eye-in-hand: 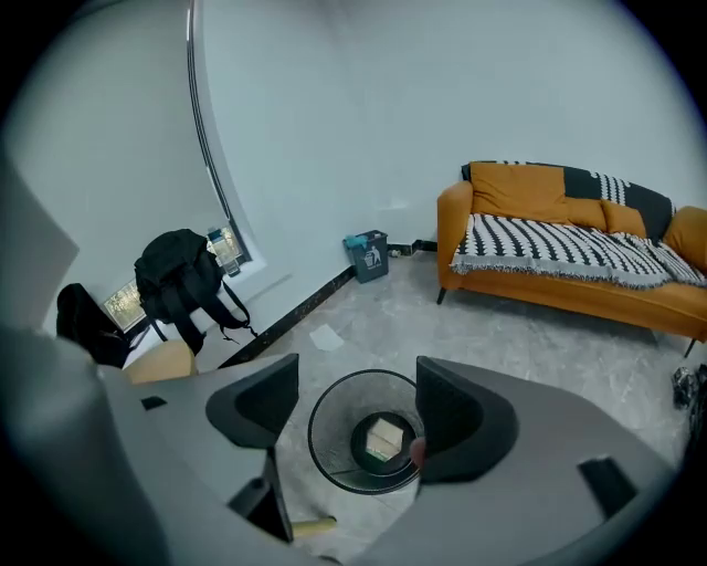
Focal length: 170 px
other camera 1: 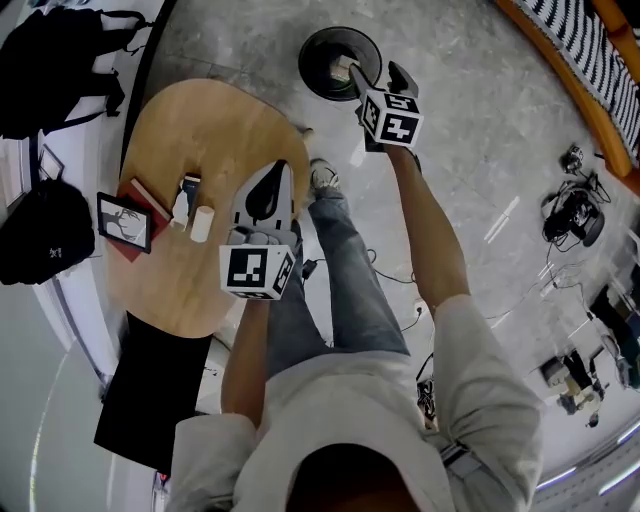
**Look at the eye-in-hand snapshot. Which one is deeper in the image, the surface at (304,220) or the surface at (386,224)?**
The surface at (386,224).

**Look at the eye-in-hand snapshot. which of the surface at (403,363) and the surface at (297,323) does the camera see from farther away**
The surface at (297,323).

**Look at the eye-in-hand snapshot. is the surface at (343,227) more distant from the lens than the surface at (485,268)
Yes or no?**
Yes.

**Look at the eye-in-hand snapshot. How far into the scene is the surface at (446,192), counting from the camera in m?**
0.511 meters.

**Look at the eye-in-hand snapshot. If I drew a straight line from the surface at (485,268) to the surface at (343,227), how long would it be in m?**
0.818 meters.

